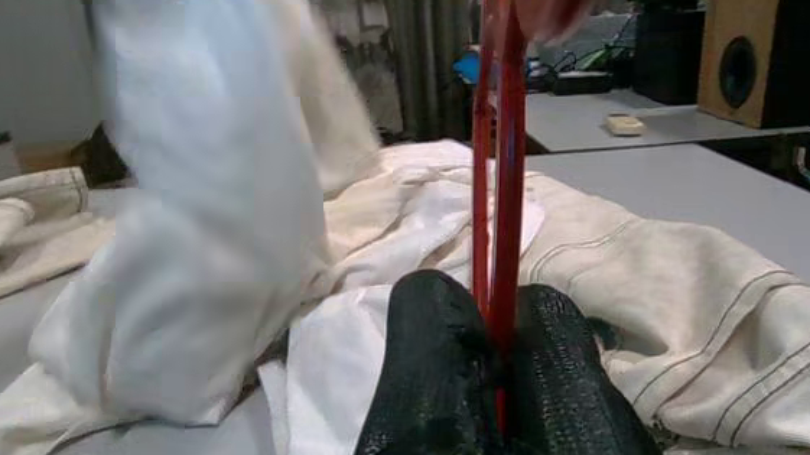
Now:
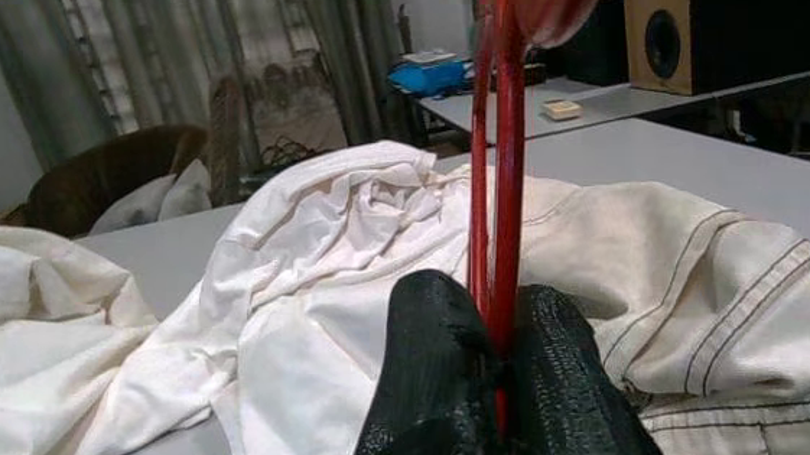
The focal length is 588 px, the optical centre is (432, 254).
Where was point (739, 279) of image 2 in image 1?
[784, 344]
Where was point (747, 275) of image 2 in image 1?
[792, 341]
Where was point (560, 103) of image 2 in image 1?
[624, 117]
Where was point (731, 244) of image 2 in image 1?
[781, 307]
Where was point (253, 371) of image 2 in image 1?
[302, 352]
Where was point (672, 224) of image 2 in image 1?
[724, 275]
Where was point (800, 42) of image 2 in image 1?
out of view
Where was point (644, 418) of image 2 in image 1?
out of view
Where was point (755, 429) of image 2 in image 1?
out of view
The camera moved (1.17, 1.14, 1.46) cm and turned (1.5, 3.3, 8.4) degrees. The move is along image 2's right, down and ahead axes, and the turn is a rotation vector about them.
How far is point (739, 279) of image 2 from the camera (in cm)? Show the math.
Match in image 1: (784, 344)
Lens distortion: small
Without the rotation = (784, 344) rotated by (-1.5, -3.3, -8.4) degrees = (751, 308)
Shift in y = 308 − 279 = 29 px
Pixels from centre = 308 − 254 = 54 px
Depth = (focal length × move down − pixels from centre × move ahead) ÷ shift = (588 × 1.14 − 54 × 1.46) ÷ 29 = (670.32 − 78.84) ÷ 29 = 591.48 ÷ 29 = 20.4 cm
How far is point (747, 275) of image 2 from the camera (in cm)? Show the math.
Match in image 1: (792, 341)
Lens distortion: small
Without the rotation = (792, 341) rotated by (-1.5, -3.3, -8.4) degrees = (758, 304)
Shift in y = 304 − 275 = 29 px
Pixels from centre = 304 − 254 = 50 px
Depth = (focal length × move down − pixels from centre × move ahead) ÷ shift = (588 × 1.14 − 50 × 1.46) ÷ 29 = (670.32 − 73) ÷ 29 = 597.32 ÷ 29 = 20.6 cm
